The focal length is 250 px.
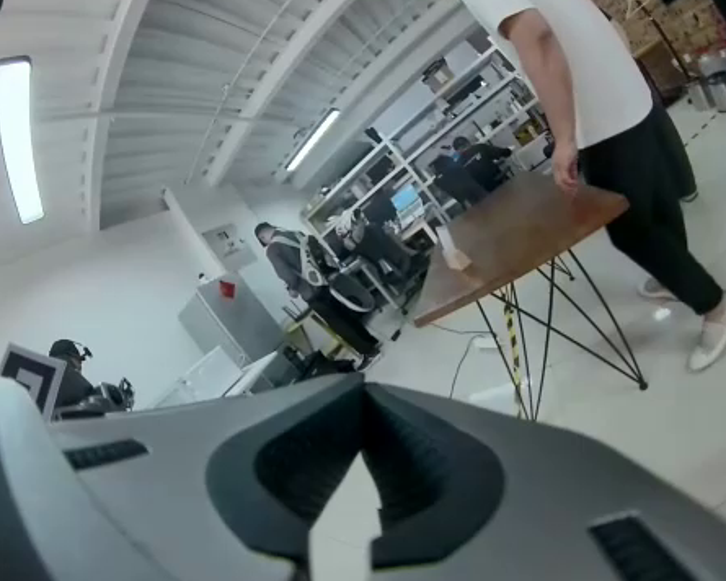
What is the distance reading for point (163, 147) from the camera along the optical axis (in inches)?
69.35

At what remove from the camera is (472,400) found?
119.6cm

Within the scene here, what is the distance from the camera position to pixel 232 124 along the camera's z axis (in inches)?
82.92

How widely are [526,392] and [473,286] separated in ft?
2.565

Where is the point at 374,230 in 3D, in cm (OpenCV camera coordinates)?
(11.3, -57.9, 234.4)

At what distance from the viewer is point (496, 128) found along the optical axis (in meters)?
2.391

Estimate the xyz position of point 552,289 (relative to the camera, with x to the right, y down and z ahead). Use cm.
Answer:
(53.4, 1.6, 60.4)

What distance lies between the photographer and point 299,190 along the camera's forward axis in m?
4.296

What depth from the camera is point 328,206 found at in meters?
4.022

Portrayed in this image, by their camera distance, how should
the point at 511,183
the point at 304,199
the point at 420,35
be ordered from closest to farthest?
the point at 511,183 < the point at 420,35 < the point at 304,199

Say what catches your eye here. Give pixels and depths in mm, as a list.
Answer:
- table (534,229): 576 mm
- holder (457,253): 694 mm

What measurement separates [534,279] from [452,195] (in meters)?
1.130

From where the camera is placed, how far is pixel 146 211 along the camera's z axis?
2.165m

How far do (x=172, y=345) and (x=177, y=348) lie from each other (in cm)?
5.3

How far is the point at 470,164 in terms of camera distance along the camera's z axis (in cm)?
202.9

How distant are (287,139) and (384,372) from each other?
3401mm

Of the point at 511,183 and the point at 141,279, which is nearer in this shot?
the point at 511,183

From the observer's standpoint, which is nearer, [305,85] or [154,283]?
[154,283]
